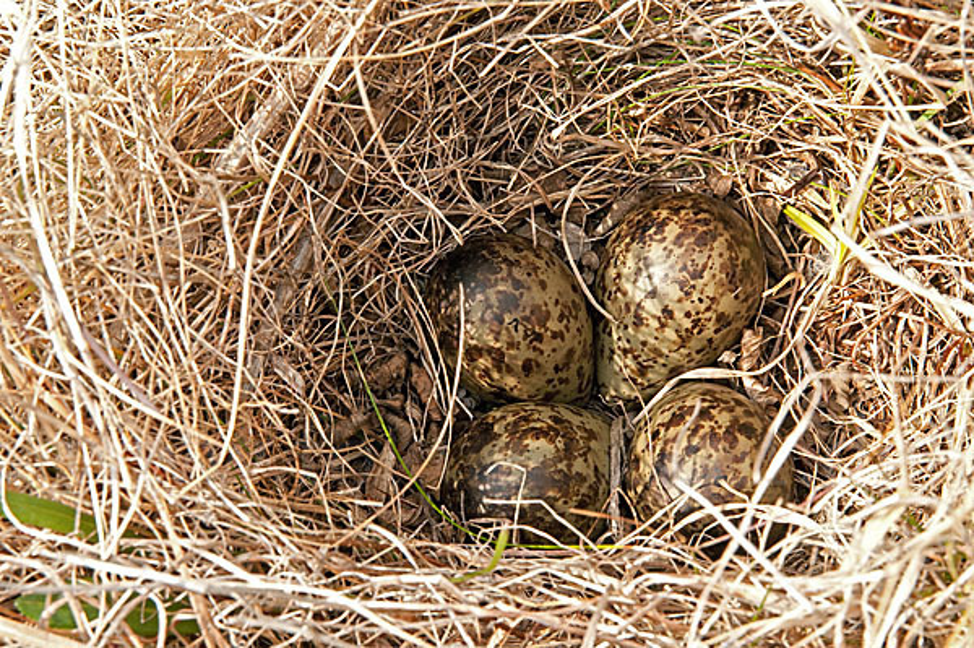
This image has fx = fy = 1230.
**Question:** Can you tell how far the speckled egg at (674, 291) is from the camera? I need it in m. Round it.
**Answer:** 0.24

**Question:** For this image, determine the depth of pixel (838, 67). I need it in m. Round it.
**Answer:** 0.25

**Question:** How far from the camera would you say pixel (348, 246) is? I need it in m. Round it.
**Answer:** 0.25

